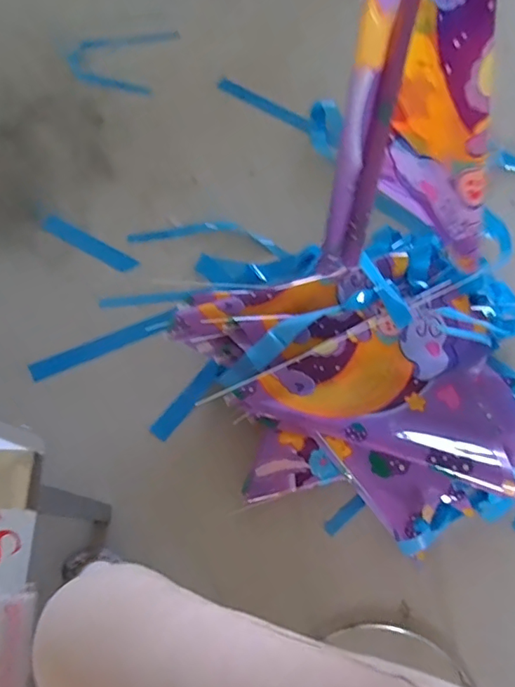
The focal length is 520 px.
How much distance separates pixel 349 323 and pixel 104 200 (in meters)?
0.606

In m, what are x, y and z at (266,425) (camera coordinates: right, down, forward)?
(0.015, 0.141, 0.892)

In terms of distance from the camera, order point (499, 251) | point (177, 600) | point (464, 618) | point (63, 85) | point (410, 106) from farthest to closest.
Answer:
1. point (63, 85)
2. point (499, 251)
3. point (464, 618)
4. point (410, 106)
5. point (177, 600)

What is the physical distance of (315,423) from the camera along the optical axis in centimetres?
87.1

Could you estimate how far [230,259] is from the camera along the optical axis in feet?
3.618

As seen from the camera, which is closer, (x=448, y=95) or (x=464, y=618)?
(x=448, y=95)

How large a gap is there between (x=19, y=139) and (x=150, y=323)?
612mm

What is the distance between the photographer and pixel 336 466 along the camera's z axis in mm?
897

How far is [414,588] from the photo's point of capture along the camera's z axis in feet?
2.891

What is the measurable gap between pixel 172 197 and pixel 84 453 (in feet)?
1.895

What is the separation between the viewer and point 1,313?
3.380 ft

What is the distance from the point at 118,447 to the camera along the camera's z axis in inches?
36.28

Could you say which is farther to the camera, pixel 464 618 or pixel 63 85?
pixel 63 85

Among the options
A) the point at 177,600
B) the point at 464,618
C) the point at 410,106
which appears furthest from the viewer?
the point at 464,618

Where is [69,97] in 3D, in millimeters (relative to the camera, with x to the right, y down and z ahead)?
(-453, -591, 1247)

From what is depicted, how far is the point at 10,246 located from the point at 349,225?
2.634 feet

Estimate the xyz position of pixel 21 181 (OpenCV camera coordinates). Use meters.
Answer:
(-0.524, -0.359, 1.151)

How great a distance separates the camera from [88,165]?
46.16 inches

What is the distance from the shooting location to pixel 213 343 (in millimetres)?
921

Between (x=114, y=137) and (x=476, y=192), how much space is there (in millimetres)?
954

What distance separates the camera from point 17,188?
3.756 ft

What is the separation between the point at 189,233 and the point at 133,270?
14.9 cm
